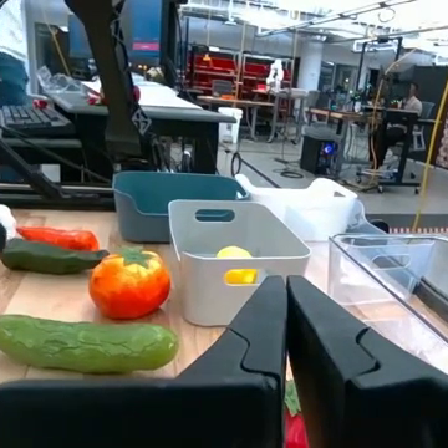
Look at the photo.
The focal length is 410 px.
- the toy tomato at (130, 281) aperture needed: 7.5 centimeters
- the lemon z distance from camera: 40.6 centimeters
